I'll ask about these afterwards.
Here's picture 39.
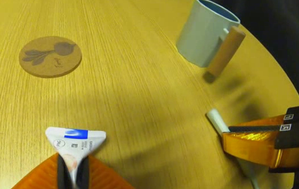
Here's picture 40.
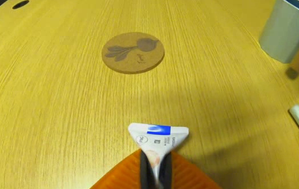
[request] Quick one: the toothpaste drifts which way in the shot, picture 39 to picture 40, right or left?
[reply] right
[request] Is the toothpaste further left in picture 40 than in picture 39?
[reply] no
